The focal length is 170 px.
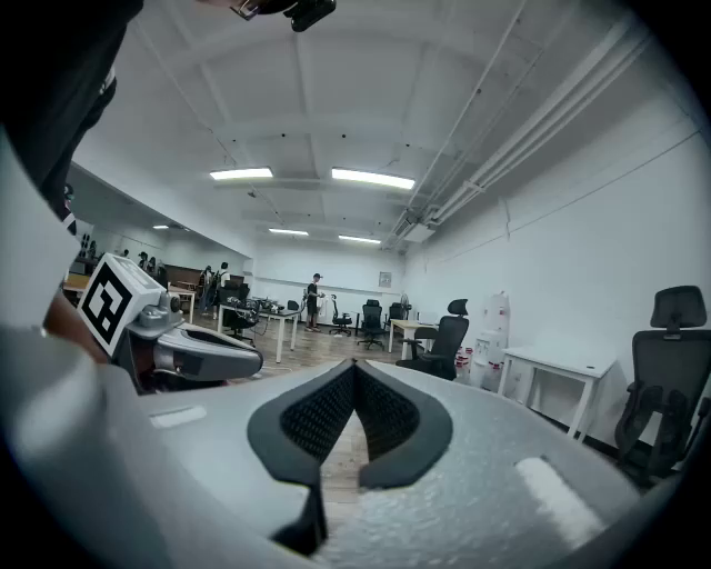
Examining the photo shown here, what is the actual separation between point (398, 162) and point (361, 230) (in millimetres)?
2653

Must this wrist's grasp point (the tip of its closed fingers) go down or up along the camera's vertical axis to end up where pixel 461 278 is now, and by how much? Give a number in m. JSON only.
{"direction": "up", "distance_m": 0.115}

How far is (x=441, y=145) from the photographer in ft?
6.616

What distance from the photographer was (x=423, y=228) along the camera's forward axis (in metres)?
3.508

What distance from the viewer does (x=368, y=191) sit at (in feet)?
10.975

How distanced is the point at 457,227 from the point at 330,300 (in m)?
4.344

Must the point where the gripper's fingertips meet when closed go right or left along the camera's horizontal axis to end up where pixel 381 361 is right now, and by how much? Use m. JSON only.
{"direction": "right", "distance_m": 0.517}

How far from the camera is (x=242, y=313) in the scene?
2.324m

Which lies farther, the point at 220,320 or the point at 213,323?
the point at 213,323

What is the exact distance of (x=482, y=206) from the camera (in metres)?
2.235

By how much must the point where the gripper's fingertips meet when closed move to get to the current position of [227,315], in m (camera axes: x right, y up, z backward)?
(-2.134, -0.509, -2.314)

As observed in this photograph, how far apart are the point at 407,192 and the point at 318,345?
12.403ft

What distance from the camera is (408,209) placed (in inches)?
117.05

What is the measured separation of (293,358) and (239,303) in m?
1.248

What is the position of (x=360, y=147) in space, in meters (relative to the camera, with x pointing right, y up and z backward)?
(0.110, 2.282, -2.402)

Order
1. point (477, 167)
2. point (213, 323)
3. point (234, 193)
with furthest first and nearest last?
point (234, 193) > point (213, 323) > point (477, 167)

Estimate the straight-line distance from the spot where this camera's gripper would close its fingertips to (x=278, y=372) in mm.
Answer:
2421

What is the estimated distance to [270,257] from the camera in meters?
5.871

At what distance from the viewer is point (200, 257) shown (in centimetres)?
549.4

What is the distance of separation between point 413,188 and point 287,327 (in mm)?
4895

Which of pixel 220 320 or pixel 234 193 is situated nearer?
pixel 220 320

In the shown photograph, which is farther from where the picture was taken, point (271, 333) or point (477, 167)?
point (271, 333)

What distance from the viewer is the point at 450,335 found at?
1.627m

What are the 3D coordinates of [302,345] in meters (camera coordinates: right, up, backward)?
(-1.101, -1.360, -3.400)

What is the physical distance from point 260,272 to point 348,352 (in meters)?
4.599

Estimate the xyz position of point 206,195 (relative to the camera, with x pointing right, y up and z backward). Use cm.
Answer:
(-378.8, 222.5, -318.7)

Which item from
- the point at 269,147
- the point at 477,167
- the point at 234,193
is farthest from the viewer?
the point at 234,193
